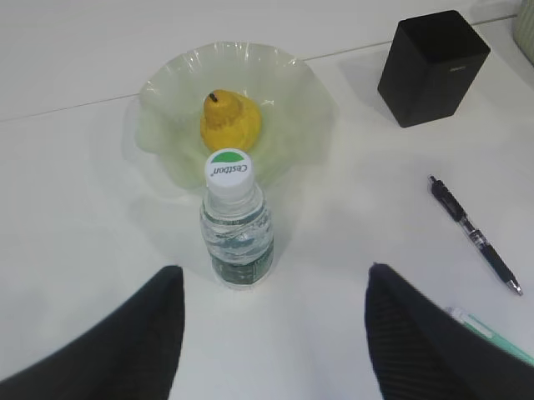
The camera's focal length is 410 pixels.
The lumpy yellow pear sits 329 millimeters from the gripper's fingertips.
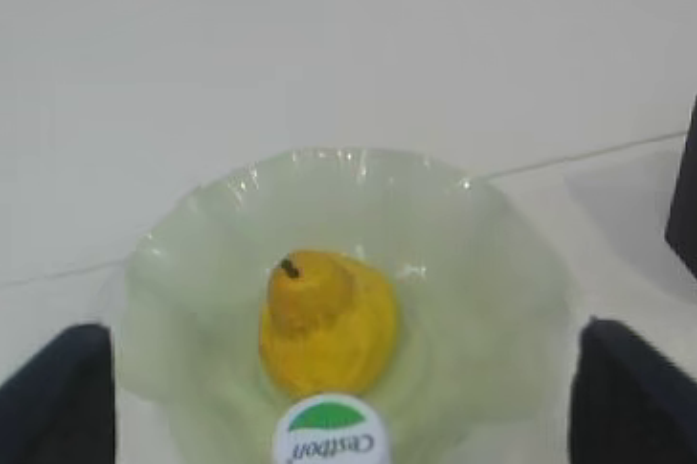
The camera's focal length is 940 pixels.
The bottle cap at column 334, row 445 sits 141 millimeters from the gripper's fingertips.
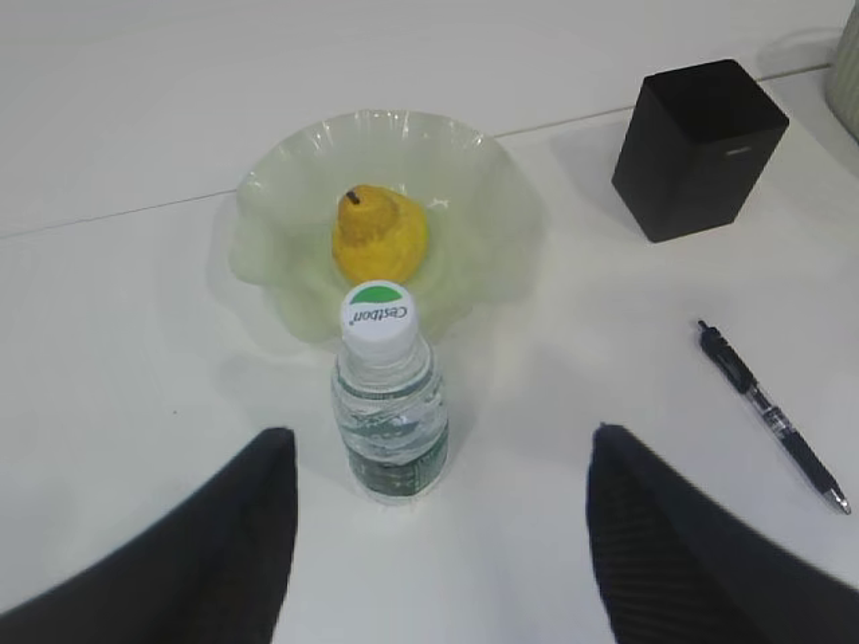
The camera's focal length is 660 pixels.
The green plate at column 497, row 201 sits 387 millimeters from the gripper's fingertips.
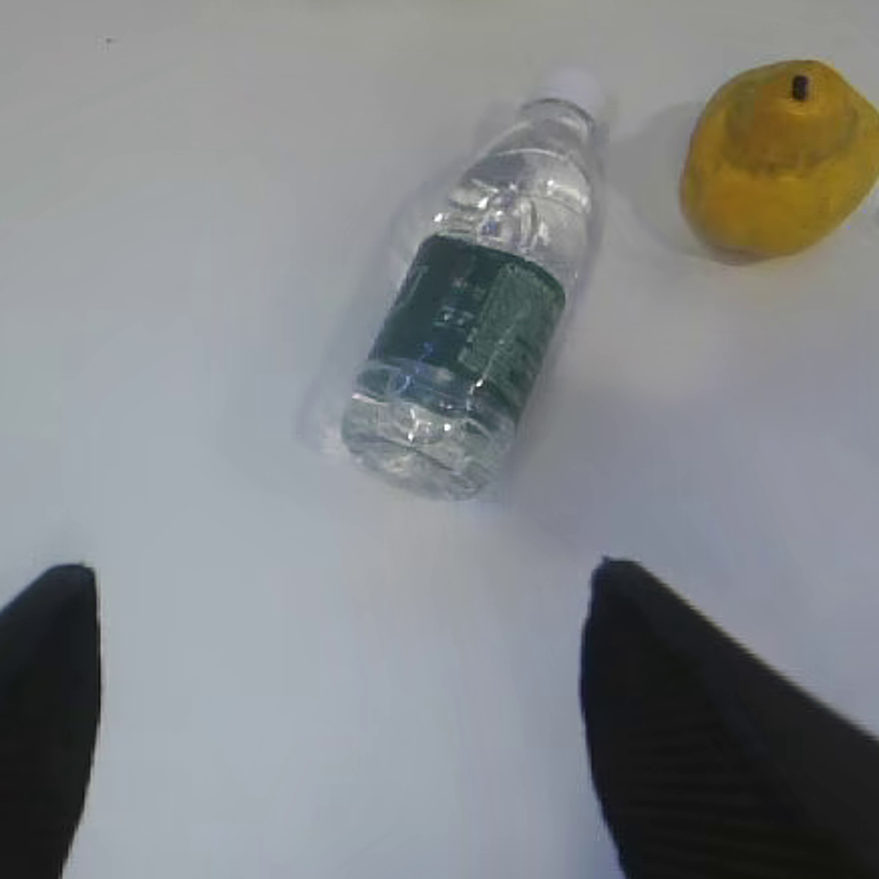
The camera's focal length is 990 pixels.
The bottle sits 236 millimeters from the gripper's fingertips.
